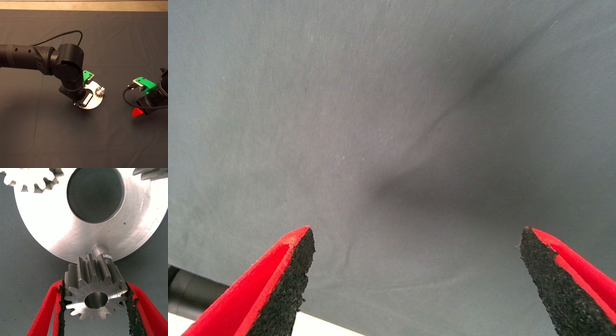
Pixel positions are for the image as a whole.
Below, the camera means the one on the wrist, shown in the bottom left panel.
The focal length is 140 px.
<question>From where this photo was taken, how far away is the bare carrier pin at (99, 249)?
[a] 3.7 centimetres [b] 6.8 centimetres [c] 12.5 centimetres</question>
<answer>c</answer>
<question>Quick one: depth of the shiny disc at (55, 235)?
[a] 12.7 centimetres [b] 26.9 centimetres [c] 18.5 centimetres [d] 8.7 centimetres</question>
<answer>a</answer>
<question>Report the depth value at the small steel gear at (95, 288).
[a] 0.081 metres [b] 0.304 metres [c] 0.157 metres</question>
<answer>a</answer>
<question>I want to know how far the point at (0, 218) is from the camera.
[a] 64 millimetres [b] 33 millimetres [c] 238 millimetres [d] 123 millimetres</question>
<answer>d</answer>
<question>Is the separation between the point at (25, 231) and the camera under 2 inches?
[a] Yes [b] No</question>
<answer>b</answer>
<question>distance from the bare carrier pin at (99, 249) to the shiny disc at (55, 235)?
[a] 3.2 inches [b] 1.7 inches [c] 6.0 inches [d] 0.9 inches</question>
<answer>b</answer>
